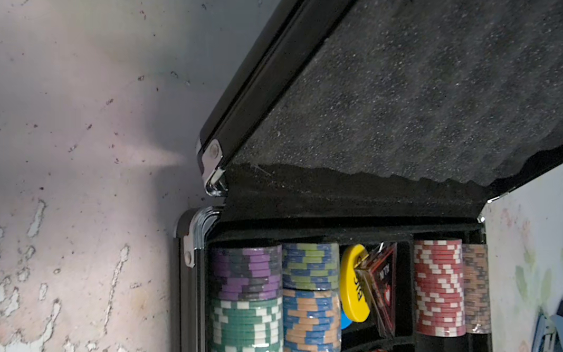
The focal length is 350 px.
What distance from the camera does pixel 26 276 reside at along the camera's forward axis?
140 millimetres

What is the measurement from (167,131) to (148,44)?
45 mm

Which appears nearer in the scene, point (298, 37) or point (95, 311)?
point (298, 37)

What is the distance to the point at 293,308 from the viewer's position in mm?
194

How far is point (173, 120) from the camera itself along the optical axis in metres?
0.193

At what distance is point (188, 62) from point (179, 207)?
79 mm

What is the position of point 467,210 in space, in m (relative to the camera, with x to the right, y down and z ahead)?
(0.148, 0.027, 0.329)

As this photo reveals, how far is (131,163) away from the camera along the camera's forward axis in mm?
175

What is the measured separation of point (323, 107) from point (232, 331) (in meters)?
0.105

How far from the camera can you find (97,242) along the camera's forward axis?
6.36 inches

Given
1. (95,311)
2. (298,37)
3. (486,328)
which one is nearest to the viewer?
(298,37)

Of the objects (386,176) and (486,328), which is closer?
(386,176)

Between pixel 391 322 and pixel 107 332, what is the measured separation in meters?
0.200

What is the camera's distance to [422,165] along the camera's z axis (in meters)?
0.258

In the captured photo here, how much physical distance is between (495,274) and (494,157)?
23.3 cm

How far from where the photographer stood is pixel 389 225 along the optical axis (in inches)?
10.45

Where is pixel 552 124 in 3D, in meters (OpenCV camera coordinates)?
(0.165, -0.030, 0.261)

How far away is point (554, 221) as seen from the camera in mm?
605

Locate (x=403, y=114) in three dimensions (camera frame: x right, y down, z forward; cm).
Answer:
(5.7, -2.8, 19.0)

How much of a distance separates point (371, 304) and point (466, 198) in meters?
0.122

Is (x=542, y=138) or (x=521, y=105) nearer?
(x=521, y=105)

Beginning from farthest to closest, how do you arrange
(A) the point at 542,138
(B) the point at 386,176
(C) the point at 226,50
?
1. (A) the point at 542,138
2. (B) the point at 386,176
3. (C) the point at 226,50

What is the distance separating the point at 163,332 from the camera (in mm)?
181
